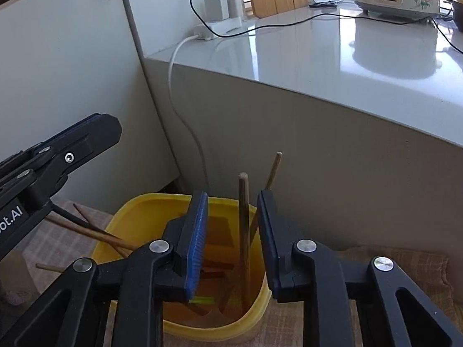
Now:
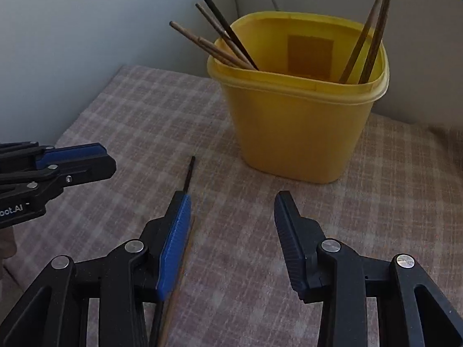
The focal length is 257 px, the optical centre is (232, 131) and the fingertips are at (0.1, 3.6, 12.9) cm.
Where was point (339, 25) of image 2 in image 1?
[227, 204]
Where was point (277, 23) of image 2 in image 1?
[163, 204]
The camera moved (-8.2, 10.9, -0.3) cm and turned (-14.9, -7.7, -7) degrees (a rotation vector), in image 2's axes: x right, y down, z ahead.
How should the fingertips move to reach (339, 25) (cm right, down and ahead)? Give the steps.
In image 1: (227, 204)
Lens distortion: too large to triangulate
Depth ≈ 21.8 cm
Right of the camera ≈ 10.3 cm
Down from the camera ≈ -10.3 cm
Offset = (right, down, depth) − fingertips = (10.3, -10.3, 21.8) − (0.1, 3.6, 12.9) = (10.2, -13.9, 8.9) cm
Between the fingers? no
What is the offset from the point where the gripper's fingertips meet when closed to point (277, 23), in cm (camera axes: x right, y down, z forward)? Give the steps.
In image 1: (163, 204)
Lens distortion: too large to triangulate
Depth ≈ 24.2 cm
Right of the camera ≈ 4.6 cm
Down from the camera ≈ -11.0 cm
Offset = (right, down, depth) − fingertips = (4.6, -11.0, 24.2) − (0.1, 3.6, 12.9) = (4.5, -14.6, 11.3) cm
Between the fingers? no
